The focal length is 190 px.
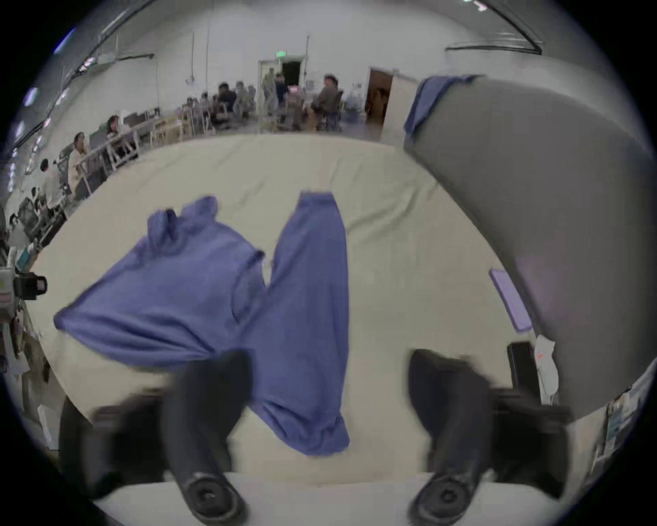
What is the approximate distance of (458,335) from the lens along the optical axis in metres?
0.262

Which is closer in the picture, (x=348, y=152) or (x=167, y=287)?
(x=167, y=287)

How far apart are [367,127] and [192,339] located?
6.414 meters

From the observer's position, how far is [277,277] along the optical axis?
0.983 feet

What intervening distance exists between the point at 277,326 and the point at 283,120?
4263 mm

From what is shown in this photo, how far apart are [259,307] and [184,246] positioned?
0.216 meters

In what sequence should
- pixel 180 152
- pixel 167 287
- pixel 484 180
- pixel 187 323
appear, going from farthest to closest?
pixel 180 152
pixel 484 180
pixel 167 287
pixel 187 323

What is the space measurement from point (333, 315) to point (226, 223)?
0.306 metres

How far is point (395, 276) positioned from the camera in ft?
1.092

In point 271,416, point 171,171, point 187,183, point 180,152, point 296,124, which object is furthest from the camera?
point 296,124

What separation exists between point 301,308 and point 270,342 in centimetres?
6.5

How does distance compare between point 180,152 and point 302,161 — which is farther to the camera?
point 180,152

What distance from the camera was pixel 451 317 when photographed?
0.282 metres

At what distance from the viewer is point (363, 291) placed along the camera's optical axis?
307 millimetres

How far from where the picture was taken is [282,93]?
102.70 inches

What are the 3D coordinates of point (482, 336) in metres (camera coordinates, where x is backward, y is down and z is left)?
(-0.258, 0.129, -0.275)

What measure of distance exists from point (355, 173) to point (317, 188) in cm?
19.0

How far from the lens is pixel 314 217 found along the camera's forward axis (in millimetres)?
421

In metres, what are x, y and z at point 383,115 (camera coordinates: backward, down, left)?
(-5.273, -5.093, -1.896)

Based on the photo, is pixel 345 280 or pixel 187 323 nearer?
pixel 187 323

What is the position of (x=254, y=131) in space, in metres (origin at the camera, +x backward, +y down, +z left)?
(-3.322, -2.796, 1.576)

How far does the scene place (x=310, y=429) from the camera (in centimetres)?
16.9

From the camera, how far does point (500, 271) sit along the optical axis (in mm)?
358
